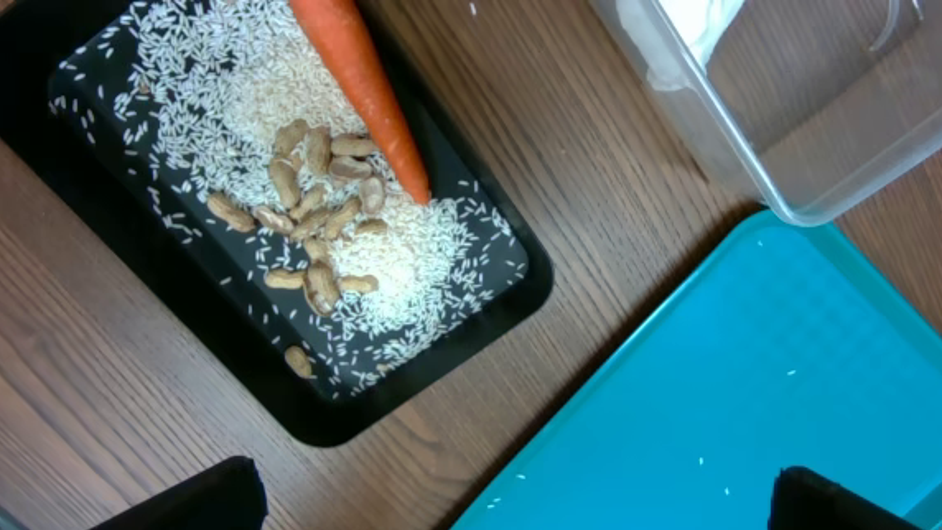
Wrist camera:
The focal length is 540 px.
lateral gap from the gripper to the tray itself located at (786, 369) (inches; count right as positive) = 7.5
fingers to the carrot forward along the tool axis (inches) = 9.2
fingertips → the black tray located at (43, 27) (inches) = 13.7
the carrot lateral side vs the fingertips = left
fingers-to-carrot vertical offset, tool frame (inches; count up as positive) = 2.5
